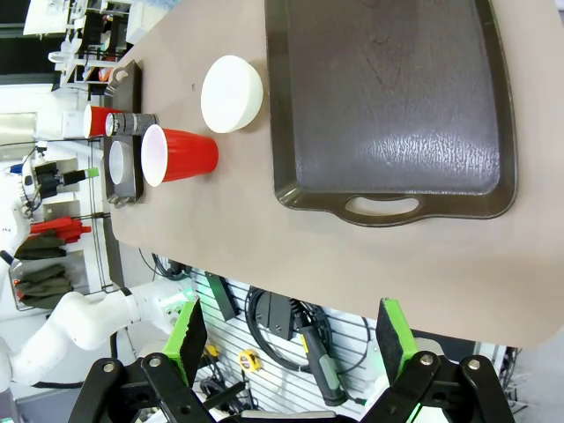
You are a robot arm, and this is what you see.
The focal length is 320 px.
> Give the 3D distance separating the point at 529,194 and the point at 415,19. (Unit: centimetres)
20.9
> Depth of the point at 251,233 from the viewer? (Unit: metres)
0.496
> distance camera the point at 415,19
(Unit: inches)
10.7
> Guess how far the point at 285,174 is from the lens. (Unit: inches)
16.2
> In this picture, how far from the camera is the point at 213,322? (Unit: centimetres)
89.5
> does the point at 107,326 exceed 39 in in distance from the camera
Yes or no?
No.
